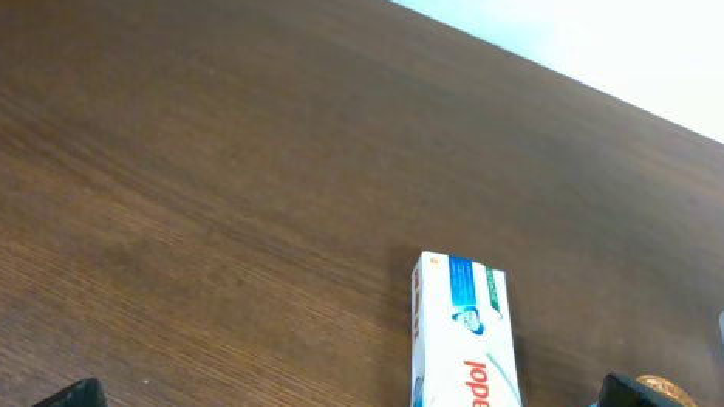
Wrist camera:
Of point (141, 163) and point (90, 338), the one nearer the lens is point (90, 338).
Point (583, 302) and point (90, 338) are 11in apart.
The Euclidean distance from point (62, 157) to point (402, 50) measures 13in.
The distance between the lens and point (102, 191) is 11in.
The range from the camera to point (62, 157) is 11in.
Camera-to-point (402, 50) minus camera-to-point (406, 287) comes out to 8in.
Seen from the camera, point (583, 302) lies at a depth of 13in.
